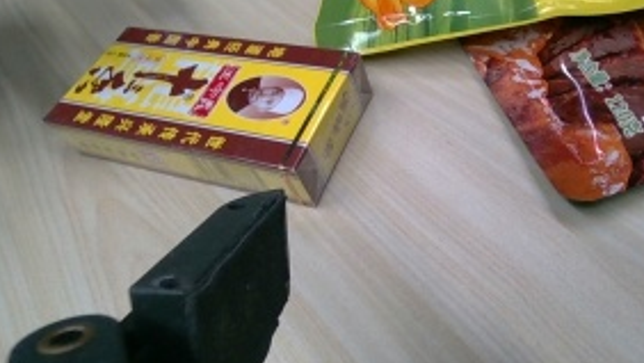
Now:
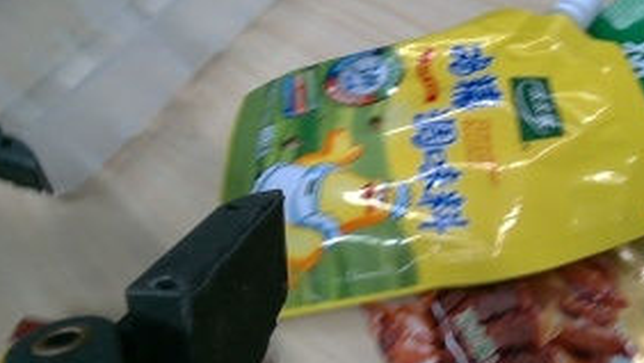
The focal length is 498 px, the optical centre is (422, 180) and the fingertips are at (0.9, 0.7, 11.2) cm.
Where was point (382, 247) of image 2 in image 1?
out of view
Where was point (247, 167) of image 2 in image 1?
out of view
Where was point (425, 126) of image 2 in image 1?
out of view
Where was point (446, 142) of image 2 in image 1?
out of view
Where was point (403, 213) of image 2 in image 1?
out of view
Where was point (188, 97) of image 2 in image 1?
out of view
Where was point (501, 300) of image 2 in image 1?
[617, 43]
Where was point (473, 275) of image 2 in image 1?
[596, 8]
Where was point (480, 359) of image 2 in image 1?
[595, 84]
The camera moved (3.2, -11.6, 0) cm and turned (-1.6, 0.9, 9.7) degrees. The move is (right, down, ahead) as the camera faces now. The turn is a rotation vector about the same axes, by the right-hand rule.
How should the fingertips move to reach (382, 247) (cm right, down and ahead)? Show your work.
Same point in image 1: out of view, so can't triangulate
Depth by eye ≈ 20.2 cm
Right of the camera = (x - centre x) · depth / focal length = (382 - 422) · 20.2 / 498 = -1.6 cm
Down from the camera = (y - centre y) · depth / focal length = (247 - 180) · 20.2 / 498 = 2.7 cm
Offset = (right, down, depth) - fingertips = (-1.6, 2.7, 20.2) - (0.9, 0.7, 11.2) = (-2.5, 2.0, 9.0) cm
Is that point where the fingertips would close? no
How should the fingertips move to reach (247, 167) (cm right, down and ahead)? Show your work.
Same point in image 1: out of view, so can't triangulate
Depth by eye ≈ 24.3 cm
Right of the camera = (x - centre x) · depth / focal length = (247 - 422) · 24.3 / 498 = -8.5 cm
Down from the camera = (y - centre y) · depth / focal length = (167 - 180) · 24.3 / 498 = -0.6 cm
Offset = (right, down, depth) - fingertips = (-8.5, -0.6, 24.3) - (0.9, 0.7, 11.2) = (-9.4, -1.3, 13.1) cm
Is that point where the fingertips would close? no
